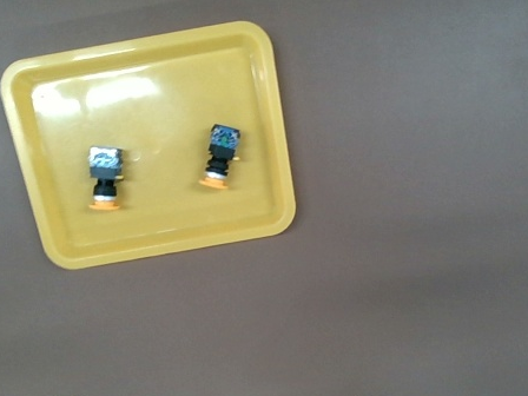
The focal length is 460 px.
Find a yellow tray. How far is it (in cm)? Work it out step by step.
Pixel: (149, 96)
Opposite edges: (21, 169), (282, 123)
Apparent size = sqrt((282 - 21)^2 + (169 - 123)^2) = 265 px
Actual size ≈ 33.5 cm
Depth = focal length * actual size / apparent size = 460 * 33.5 / 265 = 58.2 cm
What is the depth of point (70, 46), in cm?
56.8
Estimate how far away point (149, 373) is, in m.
0.666
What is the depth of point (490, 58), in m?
0.582
